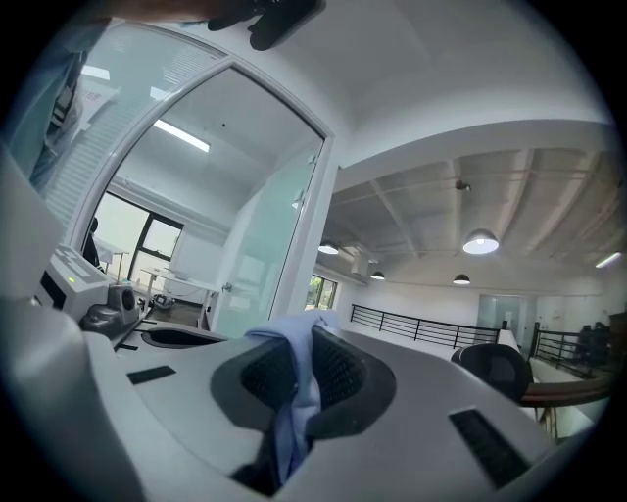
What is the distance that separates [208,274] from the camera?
3.23 meters

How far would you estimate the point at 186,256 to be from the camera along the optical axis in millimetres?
2905

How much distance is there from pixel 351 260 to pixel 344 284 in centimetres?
245.5

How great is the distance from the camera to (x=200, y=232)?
3.10 meters

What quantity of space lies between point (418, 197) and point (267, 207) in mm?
3283

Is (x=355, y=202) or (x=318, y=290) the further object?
(x=318, y=290)

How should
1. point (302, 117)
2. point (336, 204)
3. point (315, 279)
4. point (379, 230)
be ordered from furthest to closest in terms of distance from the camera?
point (315, 279) → point (379, 230) → point (336, 204) → point (302, 117)

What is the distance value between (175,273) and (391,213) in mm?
4514

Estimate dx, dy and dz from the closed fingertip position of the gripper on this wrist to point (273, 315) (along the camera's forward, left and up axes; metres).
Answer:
(0.595, 0.182, -0.253)

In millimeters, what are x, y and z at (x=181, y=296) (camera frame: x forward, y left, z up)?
(2830, 3148, -1019)

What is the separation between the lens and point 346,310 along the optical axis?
6.67 metres

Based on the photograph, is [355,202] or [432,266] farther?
[432,266]

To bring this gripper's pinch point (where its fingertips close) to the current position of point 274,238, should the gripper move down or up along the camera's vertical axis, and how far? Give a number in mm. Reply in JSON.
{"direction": "up", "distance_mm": 158}

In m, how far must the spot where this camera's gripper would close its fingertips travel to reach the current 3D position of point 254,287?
0.93

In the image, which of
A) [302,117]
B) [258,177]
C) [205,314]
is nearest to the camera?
[302,117]

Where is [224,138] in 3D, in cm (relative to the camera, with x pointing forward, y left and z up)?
(216.5, 166.6, 223.4)

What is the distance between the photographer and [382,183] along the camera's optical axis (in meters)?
2.66

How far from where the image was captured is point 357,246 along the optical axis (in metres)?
3.71

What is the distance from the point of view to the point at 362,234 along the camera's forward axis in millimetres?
4988

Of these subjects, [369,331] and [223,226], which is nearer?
[223,226]

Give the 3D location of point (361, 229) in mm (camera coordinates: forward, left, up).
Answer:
(4719, -1682, 820)

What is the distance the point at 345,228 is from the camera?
15.203ft

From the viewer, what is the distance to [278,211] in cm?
105.6

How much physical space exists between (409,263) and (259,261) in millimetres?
6203

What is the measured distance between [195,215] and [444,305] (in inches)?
319.03

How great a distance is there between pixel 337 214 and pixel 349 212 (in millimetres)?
368

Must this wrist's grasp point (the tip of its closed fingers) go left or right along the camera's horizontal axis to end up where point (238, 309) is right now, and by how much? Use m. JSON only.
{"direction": "left", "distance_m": 0.544}
